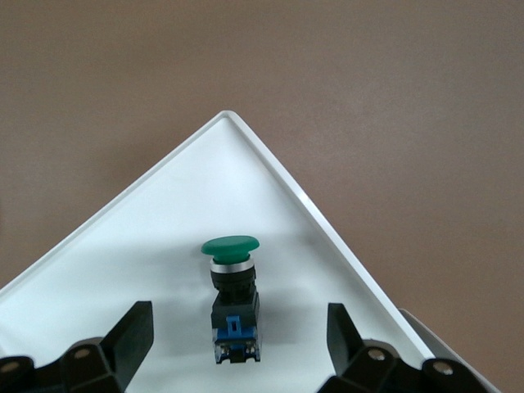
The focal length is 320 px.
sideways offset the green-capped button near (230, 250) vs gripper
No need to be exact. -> Left: 1 cm.
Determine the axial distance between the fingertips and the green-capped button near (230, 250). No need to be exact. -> About 5 cm.
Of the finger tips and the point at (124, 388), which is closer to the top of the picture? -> The finger tips.
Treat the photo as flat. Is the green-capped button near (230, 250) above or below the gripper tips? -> Above.
